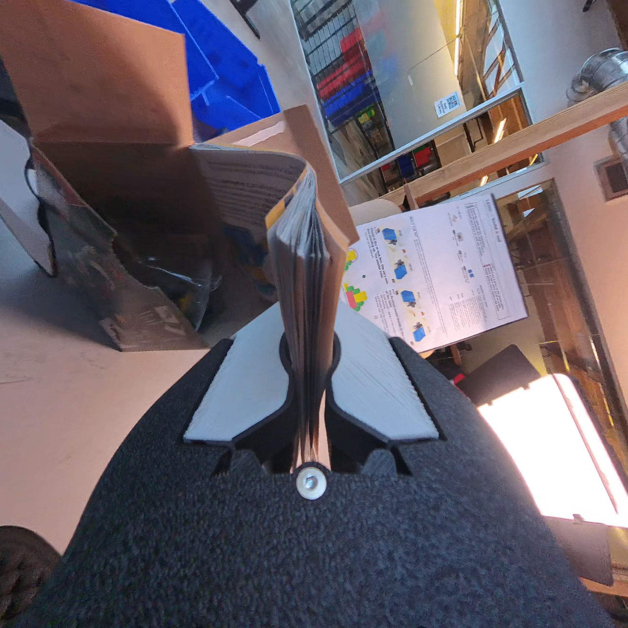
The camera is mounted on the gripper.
**Tell me: the thick booklet near x=302, y=271 or the spot at pixel x=480, y=28, which is nearer the camera? Answer in a sentence.**
I'd say the thick booklet near x=302, y=271.

**How far from the camera would you say the spot at pixel x=25, y=156 is? Tell me briefly.**
Roughly 17.7 cm from the viewpoint.

**Distance from camera to the spot at pixel x=137, y=302: does it exceed 50 cm? Yes or no?**
no

**Say the depth of the spot at pixel x=234, y=14. Tell me briefly.**
Around 248.2 cm.

**Please verify whether the lens is less than 2 cm from the spot at pixel x=48, y=591. Yes or no?**
no

**Seen from the camera, which is farther off, the spot at pixel x=131, y=392 or the spot at pixel x=564, y=516? Answer in a sentence.**
The spot at pixel x=564, y=516 lies farther out.

**Please give distance of the spot at pixel x=564, y=516 from the thick booklet near x=302, y=271. Tell me briefly.**
Just about 62.9 cm.

**The spot at pixel x=137, y=302 from the spot at pixel x=48, y=591, distance? Tell me briefly.**
About 23.0 cm apart.

